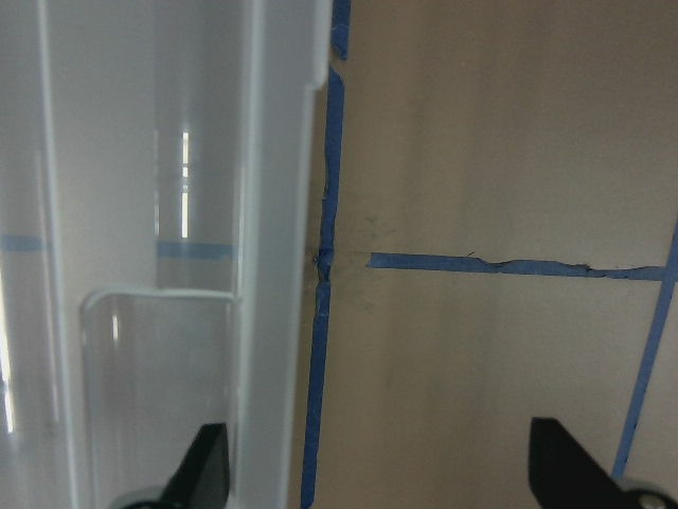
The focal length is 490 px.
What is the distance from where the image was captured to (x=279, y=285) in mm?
317

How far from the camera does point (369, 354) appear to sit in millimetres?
335

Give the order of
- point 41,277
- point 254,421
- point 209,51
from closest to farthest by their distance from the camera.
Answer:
point 209,51, point 41,277, point 254,421

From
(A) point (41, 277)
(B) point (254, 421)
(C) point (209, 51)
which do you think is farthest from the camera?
(B) point (254, 421)

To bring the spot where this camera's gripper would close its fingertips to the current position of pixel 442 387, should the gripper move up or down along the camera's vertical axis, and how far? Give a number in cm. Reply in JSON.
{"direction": "down", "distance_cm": 3.7}

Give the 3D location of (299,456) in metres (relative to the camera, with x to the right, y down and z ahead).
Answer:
(-0.033, 0.148, 0.352)

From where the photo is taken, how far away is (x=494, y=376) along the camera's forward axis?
349 millimetres

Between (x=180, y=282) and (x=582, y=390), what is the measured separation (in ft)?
0.964

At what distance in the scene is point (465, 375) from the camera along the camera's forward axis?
0.346m

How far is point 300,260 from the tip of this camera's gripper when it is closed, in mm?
168

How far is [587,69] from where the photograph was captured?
29.7cm

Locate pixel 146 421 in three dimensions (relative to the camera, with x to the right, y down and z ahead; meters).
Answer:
(-0.136, 0.116, 0.334)

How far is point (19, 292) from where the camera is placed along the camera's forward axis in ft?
0.990

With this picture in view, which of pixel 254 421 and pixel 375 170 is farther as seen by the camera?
pixel 254 421

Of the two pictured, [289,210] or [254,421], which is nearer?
[289,210]

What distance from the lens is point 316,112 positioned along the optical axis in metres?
0.291

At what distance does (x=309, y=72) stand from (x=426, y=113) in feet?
0.241

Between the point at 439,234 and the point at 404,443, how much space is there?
157mm

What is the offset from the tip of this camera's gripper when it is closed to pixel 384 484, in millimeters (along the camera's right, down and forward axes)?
(18, 114, 205)

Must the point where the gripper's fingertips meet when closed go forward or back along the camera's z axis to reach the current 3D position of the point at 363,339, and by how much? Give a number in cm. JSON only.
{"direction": "forward", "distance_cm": 17.3}

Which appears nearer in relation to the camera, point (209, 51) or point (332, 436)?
point (209, 51)

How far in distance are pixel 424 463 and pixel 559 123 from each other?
256 mm

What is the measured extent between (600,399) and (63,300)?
378mm

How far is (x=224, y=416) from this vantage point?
0.338m

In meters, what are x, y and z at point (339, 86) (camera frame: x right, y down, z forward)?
(-0.003, -0.097, 0.288)

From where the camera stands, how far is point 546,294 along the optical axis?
33.5 cm

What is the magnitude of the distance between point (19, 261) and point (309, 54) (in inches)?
8.45
